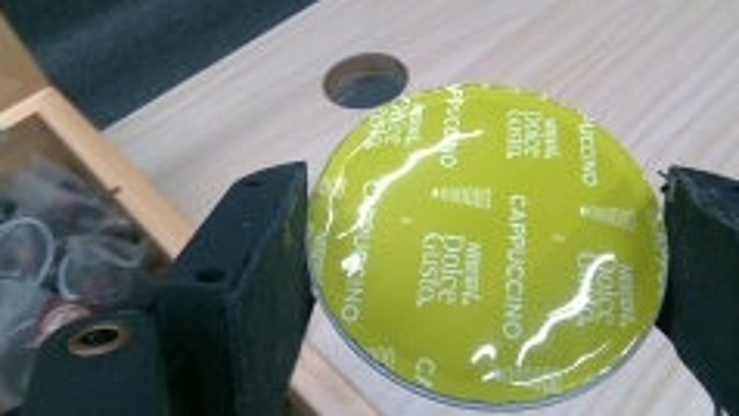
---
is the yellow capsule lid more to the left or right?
right
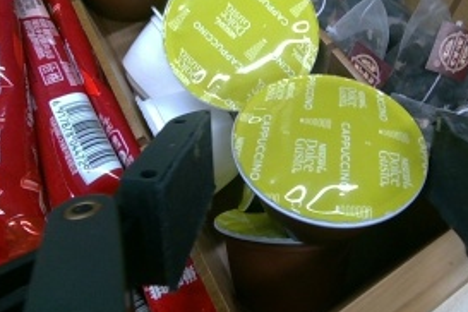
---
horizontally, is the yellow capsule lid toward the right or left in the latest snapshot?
right
